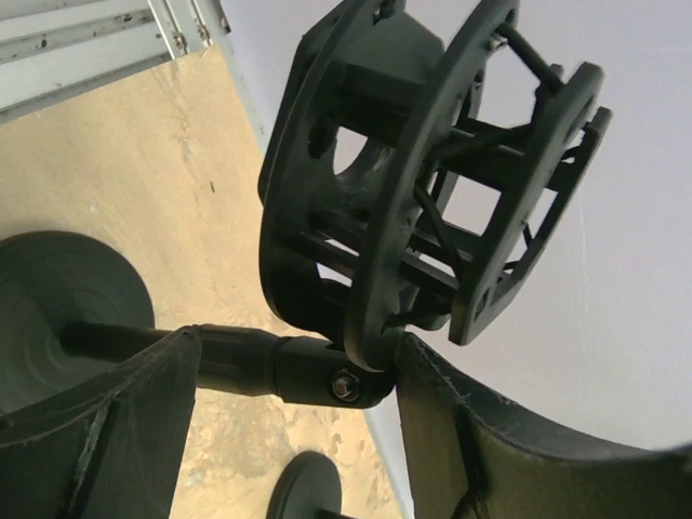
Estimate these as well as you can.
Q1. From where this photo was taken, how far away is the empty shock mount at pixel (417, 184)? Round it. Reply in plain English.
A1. Looking through the camera, the empty shock mount at pixel (417, 184) is about 0.09 m away.

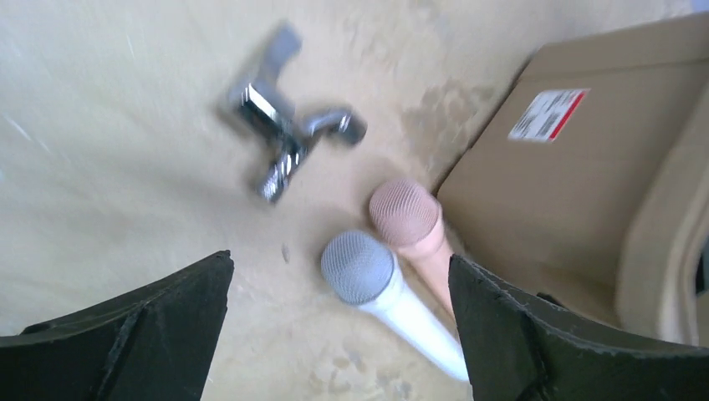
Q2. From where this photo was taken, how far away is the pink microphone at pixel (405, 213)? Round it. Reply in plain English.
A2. Looking through the camera, the pink microphone at pixel (405, 213) is about 0.24 m away.

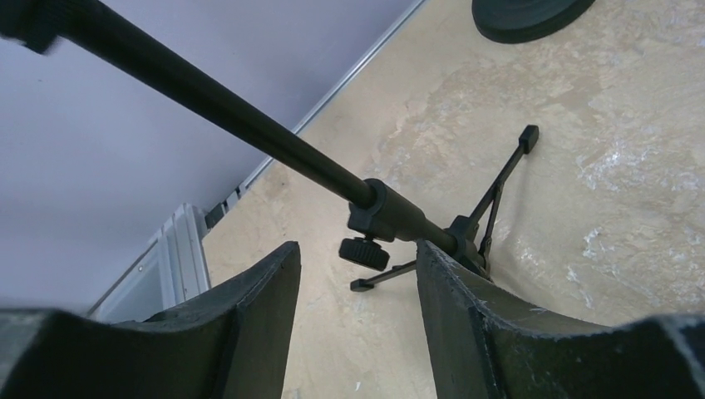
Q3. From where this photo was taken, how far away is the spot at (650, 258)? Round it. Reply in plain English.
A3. Looking through the camera, the spot at (650, 258) is about 0.22 m away.

